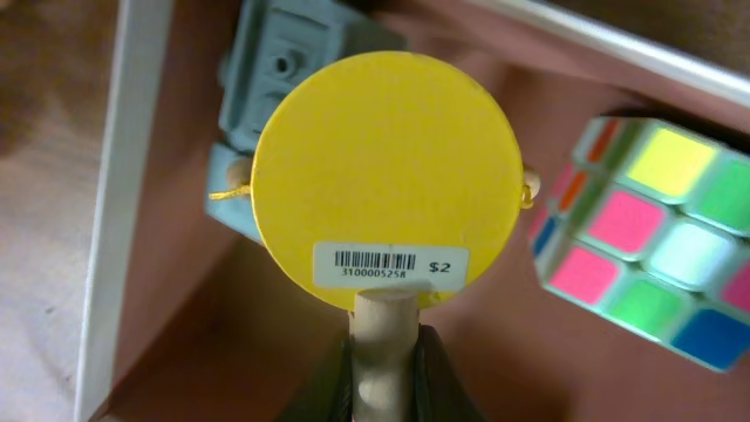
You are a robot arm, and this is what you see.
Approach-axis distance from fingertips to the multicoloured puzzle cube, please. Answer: 2.2 cm
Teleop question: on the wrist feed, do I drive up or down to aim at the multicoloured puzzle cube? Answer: Up
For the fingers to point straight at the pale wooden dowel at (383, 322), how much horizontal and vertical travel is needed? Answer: 0.3 cm right / 2.1 cm up
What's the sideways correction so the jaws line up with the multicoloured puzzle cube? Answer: 7.5 cm right
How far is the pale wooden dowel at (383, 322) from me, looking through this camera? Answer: 7.3 cm
